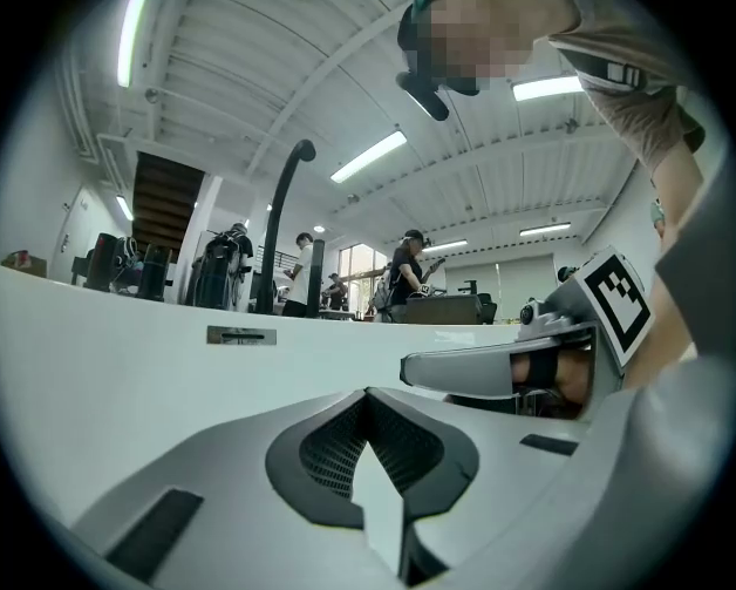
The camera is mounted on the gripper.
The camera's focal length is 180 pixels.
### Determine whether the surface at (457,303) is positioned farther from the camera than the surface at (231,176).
No

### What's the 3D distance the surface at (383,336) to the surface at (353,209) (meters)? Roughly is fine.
~3.2 meters

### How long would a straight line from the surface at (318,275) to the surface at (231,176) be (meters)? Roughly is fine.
~3.0 meters

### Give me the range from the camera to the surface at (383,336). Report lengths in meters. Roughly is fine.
~0.5 meters

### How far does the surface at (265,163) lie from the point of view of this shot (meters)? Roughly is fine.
~2.1 meters

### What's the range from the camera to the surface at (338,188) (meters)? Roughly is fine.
~2.8 meters

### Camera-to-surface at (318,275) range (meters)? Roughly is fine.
~0.4 meters

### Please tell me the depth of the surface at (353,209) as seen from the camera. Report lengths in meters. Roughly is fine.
~3.2 meters

